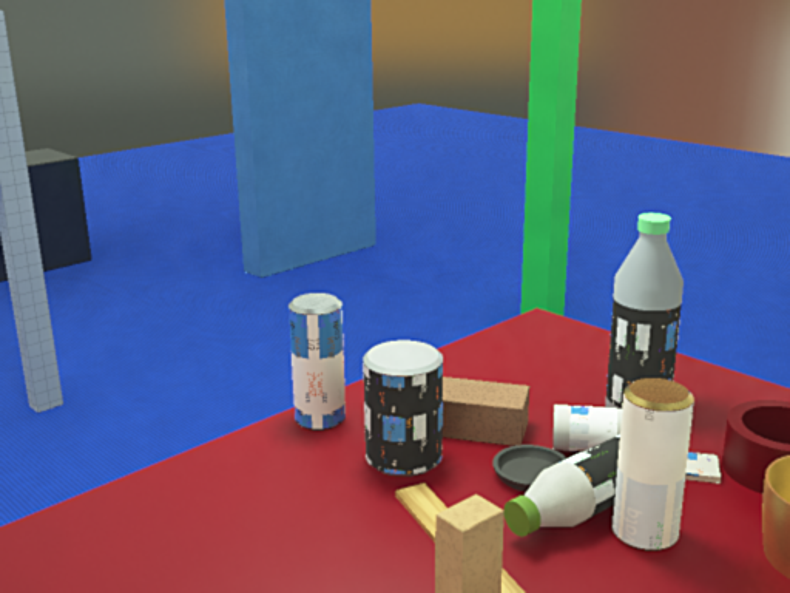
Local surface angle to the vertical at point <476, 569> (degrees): 0
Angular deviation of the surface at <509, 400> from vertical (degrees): 88
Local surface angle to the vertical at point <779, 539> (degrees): 6
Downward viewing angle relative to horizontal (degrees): 20
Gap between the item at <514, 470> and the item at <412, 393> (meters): 0.050
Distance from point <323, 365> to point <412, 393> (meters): 0.127
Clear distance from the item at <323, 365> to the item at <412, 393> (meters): 0.055
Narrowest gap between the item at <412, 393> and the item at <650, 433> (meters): 0.175
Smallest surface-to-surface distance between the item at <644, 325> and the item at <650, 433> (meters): 0.169
